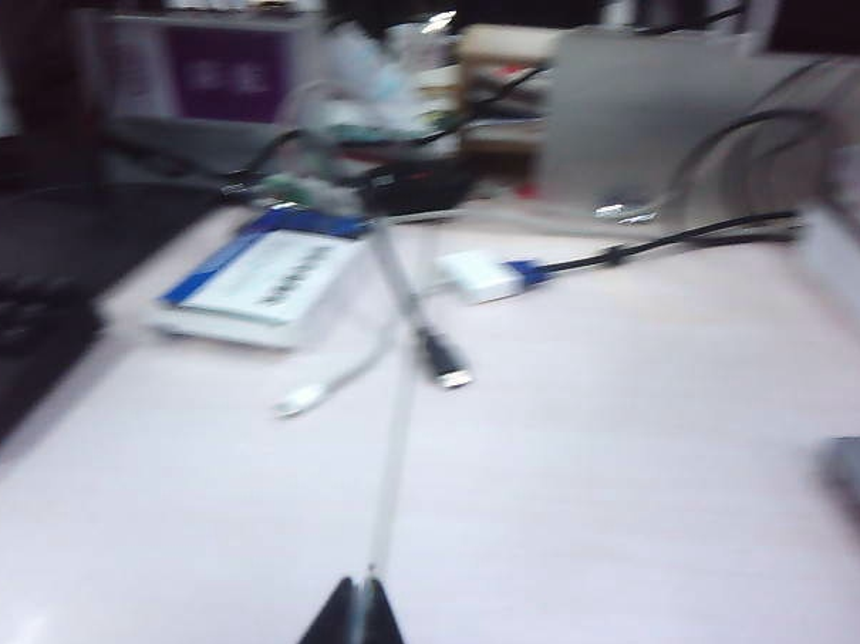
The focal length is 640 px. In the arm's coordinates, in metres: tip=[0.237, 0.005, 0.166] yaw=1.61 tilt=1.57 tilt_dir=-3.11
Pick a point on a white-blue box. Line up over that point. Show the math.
White-blue box: at (262, 285)
Where the gripper would land: below the image
Offset right in the image ≈ -0.104 m
Offset up in the image ≈ 0.344 m
Image right, in the arm's axes = (cos(yaw), sin(yaw)) = (cos(1.61), sin(1.61)) = (-0.039, 0.999)
Image up, in the arm's axes = (-sin(yaw), cos(yaw)) = (-0.999, -0.039)
Move = offset right · image right + offset up · image up = -0.104 · (-0.039, 0.999) + 0.344 · (-0.999, -0.039) = (-0.340, -0.117) m
New position = tip + move = (0.237, 0.005) + (-0.340, -0.117) = (-0.103, -0.112) m
Distance to move = √((-0.340)² + (-0.117)²) = 0.360 m
Already lined up (within 0.02 m)? 0.360 ≥ 0.02, so no
